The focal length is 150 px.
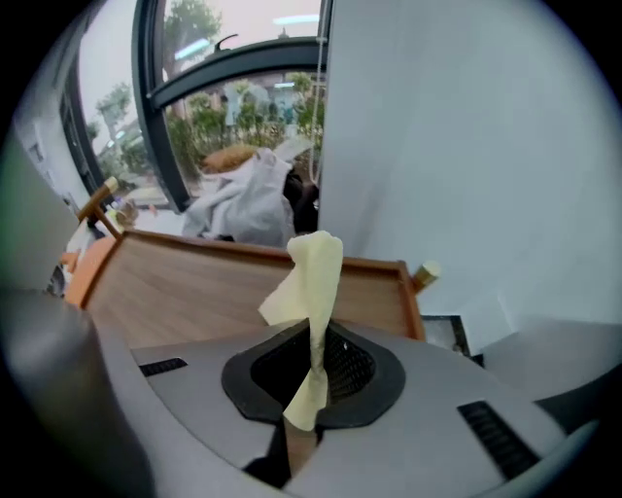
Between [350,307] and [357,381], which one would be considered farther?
[350,307]

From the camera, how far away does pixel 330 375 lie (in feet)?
0.281

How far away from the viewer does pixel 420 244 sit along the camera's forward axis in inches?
14.43

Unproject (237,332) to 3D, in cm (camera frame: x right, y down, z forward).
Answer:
(-8.8, 9.3, 13.8)

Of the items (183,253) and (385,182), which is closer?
(183,253)

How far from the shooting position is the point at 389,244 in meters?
0.380

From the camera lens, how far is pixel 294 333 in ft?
0.267

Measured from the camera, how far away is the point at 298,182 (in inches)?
20.16

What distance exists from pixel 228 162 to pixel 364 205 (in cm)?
136.8

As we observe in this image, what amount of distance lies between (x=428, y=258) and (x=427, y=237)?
96mm

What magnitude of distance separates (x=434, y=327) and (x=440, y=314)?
93 millimetres

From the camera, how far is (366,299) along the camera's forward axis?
166 mm

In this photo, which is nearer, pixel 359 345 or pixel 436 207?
pixel 359 345

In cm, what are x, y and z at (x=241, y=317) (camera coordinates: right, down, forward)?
(-8.7, 7.9, 14.9)

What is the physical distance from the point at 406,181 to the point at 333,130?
6.77 inches

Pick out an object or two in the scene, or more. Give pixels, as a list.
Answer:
- pale yellow cloth (309, 291)

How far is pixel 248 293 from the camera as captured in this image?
0.167 metres

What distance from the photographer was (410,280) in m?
0.167
